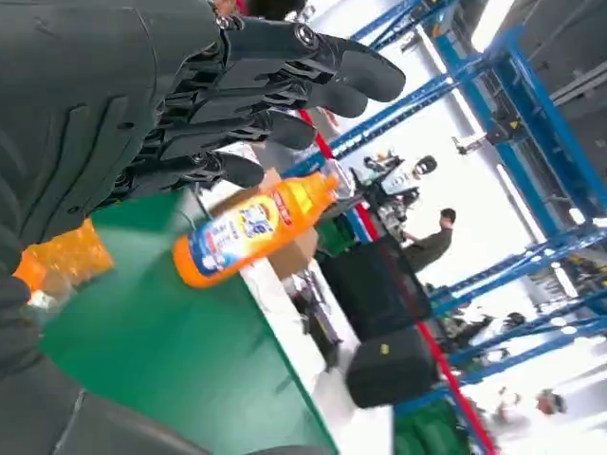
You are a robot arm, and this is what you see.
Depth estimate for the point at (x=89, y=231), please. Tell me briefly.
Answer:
Roughly 19.1 inches from the viewpoint.
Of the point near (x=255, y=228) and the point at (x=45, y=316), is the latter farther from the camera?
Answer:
no
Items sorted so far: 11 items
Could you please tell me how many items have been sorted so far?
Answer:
11 items
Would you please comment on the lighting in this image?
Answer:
The scene is brightly lit, with the background looking washed out in places.
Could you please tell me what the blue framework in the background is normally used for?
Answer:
Supporting equipment or structures
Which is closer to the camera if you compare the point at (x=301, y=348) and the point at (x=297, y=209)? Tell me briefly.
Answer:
That's the point at (x=297, y=209).
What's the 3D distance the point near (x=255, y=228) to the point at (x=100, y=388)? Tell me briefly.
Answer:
I'd say 11.1 inches.
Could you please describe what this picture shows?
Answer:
A dark robotic hand is near an orange bottle on a green surface, with blue metal framing and people in the background of a tilted indoor scene.
